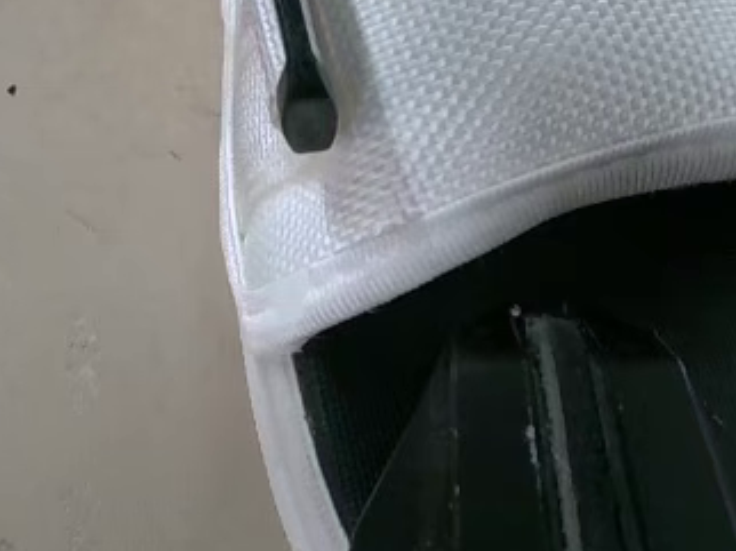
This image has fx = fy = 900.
What is the depth value of the spot at (453, 243)? 8.1 cm
What is the depth value of the spot at (101, 30)? 13.3 cm
What is the depth value of the spot at (522, 222)? 8.2 cm
What is the depth value of the spot at (718, 353)? 10.2 cm
What is the depth value of the spot at (213, 460)? 10.1 cm
